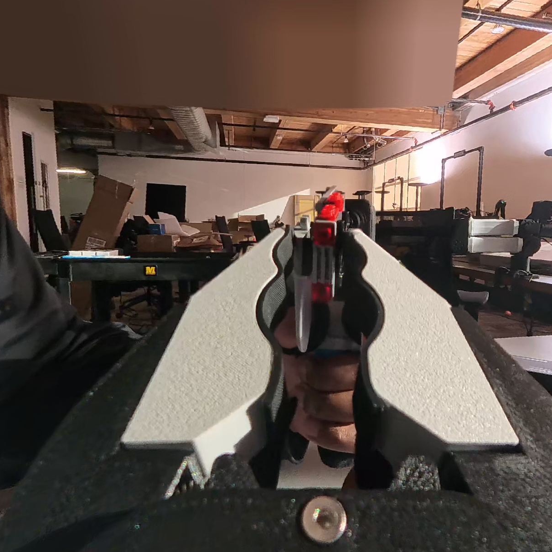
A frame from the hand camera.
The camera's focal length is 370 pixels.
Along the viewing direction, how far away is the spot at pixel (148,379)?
~0.079 m
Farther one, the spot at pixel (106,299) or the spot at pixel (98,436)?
the spot at pixel (106,299)
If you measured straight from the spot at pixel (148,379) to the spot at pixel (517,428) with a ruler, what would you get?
~0.071 m
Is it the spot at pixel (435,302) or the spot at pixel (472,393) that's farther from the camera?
the spot at pixel (435,302)
